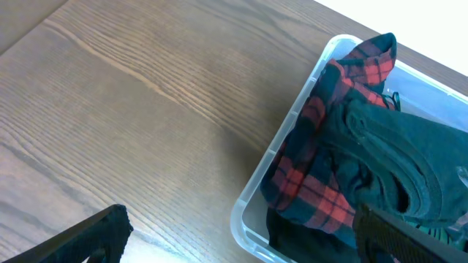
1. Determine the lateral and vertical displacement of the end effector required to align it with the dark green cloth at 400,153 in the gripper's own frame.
right 14.8 centimeters, down 3.7 centimeters
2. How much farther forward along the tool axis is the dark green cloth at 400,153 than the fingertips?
11.1 centimeters
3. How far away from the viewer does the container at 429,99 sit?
29.4 centimeters
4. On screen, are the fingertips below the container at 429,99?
yes
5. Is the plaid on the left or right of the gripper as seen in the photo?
right
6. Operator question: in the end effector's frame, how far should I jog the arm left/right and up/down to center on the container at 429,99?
right 24.3 centimeters, down 2.1 centimeters
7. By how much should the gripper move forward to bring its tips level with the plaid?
11.5 centimeters
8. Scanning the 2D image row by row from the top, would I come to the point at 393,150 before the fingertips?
yes
